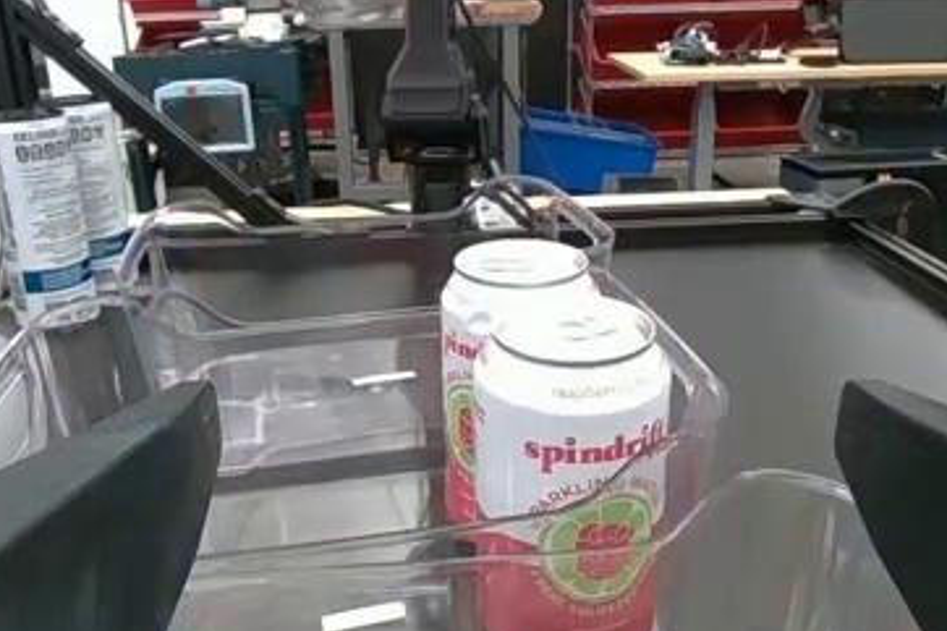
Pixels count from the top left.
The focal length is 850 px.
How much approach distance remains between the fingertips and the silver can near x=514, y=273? 21.0 centimeters
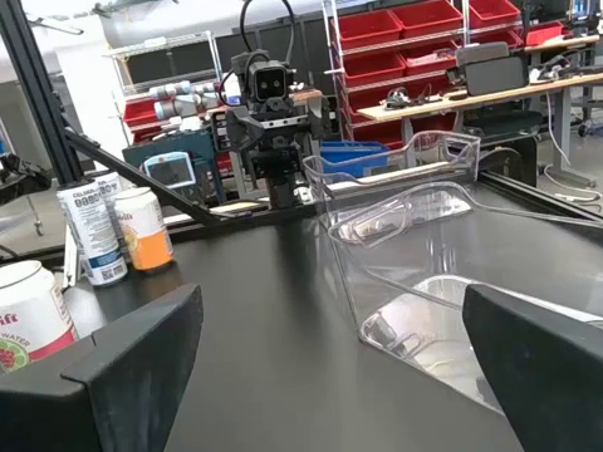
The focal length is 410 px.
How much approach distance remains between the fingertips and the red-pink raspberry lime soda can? 19.5 centimeters
